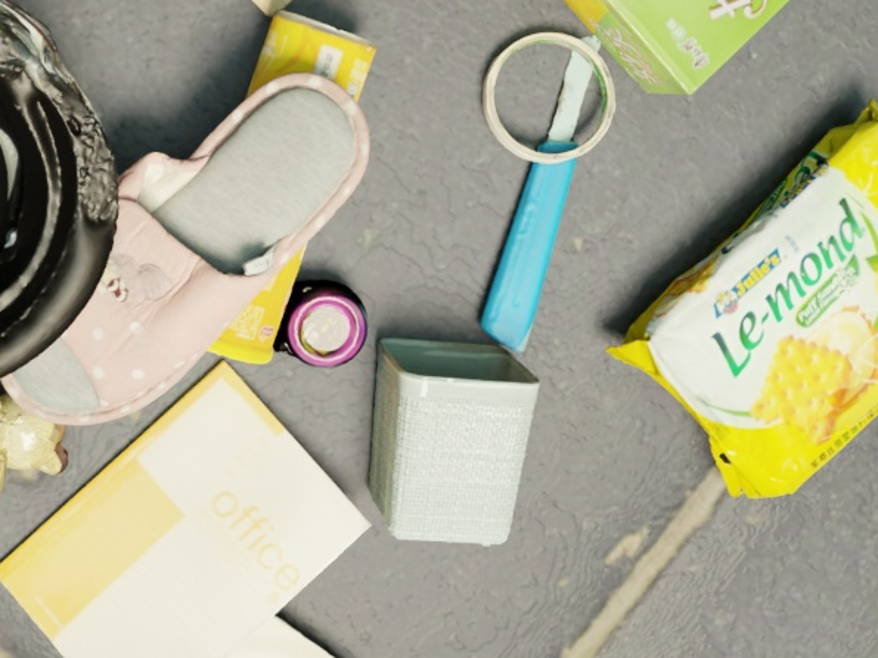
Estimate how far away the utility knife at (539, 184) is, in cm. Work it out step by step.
Opposite edges: (591, 60), (497, 344)
Real size across the line of sight ≈ 19.9 cm
Size in the image = √((591 − 497)² + (344 − 60)²) = 299 px
Focal length ≈ 1350 px
Distance = focal length × real size ÷ size in the image = 1350 × 19.9 ÷ 299 = 89.8 cm
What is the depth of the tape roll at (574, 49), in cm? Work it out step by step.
Opposite edges: (480, 98), (616, 98)
Real size across the line of sight ≈ 8.9 cm
Size in the image = 616 − 480 = 136 px
Distance = focal length × real size ÷ size in the image = 1350 × 8.9 ÷ 136 = 88.3 cm
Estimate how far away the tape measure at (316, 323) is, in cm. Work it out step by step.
Opposite edges: (279, 325), (367, 325)
Real size across the line of sight ≈ 5.7 cm
Size in the image = 367 − 279 = 88 px
Distance = focal length × real size ÷ size in the image = 1350 × 5.7 ÷ 88 = 87.4 cm
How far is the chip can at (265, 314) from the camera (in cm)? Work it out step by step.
Opposite edges: (327, 24), (217, 353)
Real size across the line of sight ≈ 21.7 cm
Size in the image = √((327 − 217)² + (353 − 24)²) = 347 px
Distance = focal length × real size ÷ size in the image = 1350 × 21.7 ÷ 347 = 84.4 cm
